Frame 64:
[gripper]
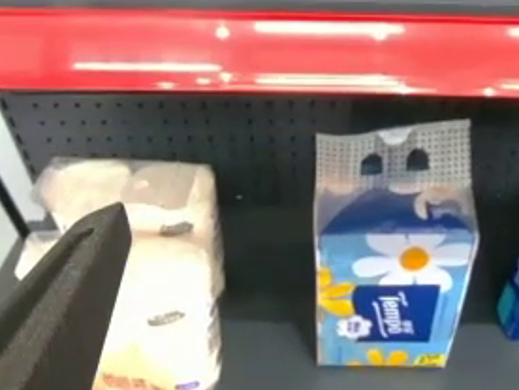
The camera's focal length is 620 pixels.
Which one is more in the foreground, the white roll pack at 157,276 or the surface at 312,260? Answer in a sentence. The closer one is the white roll pack at 157,276.
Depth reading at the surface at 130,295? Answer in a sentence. The surface at 130,295 sits about 536 millimetres away.
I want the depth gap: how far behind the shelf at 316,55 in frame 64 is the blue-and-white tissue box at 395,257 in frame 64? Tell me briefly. Around 184 millimetres, I think.
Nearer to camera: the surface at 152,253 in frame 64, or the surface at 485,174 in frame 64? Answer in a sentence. I'd say the surface at 152,253 in frame 64.
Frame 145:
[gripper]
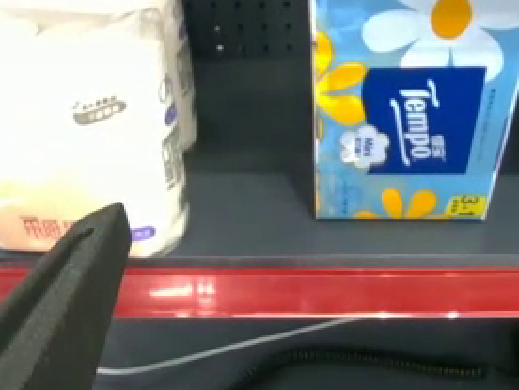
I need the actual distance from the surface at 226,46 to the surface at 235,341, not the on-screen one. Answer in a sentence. I get 412 millimetres.
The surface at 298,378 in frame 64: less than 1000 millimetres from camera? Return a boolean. True
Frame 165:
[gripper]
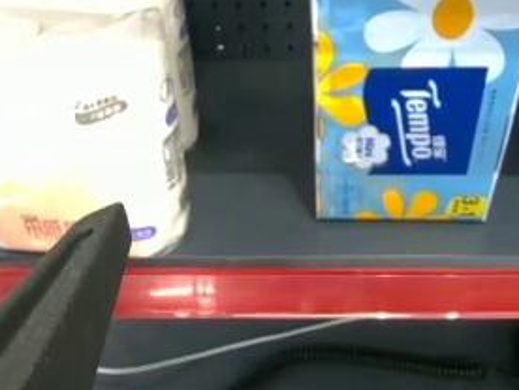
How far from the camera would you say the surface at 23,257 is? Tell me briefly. About 477 millimetres from the camera.
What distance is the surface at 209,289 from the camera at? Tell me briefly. Roughly 461 millimetres.
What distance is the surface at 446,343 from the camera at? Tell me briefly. Roughly 835 millimetres from the viewpoint.
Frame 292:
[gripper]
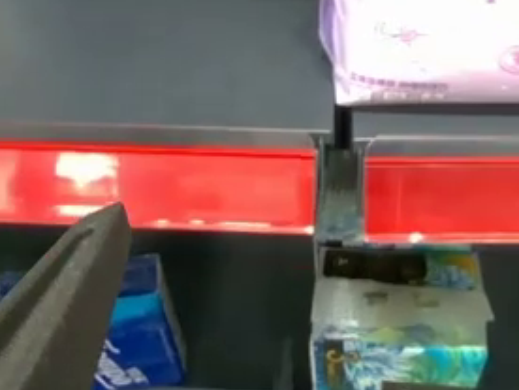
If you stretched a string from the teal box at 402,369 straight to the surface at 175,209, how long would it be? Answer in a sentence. It's about 262 millimetres.
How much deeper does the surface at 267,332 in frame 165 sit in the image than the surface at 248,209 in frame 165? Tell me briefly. Something like 371 millimetres.
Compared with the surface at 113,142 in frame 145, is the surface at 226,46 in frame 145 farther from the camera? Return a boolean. True
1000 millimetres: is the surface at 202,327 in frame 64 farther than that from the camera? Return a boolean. False
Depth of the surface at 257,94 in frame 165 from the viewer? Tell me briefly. 611 millimetres from the camera.
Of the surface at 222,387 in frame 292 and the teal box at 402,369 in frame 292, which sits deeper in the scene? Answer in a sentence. The surface at 222,387 in frame 292 is farther.
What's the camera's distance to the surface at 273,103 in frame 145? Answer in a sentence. I'd estimate 603 millimetres.
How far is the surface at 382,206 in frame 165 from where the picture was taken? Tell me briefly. 467 millimetres from the camera.
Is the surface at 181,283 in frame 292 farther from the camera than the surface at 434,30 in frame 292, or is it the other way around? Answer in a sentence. It would be the surface at 181,283 in frame 292.
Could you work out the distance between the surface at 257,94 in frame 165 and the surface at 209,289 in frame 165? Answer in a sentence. It's about 225 millimetres.
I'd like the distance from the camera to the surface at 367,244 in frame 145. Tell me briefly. Somewhere near 465 millimetres.
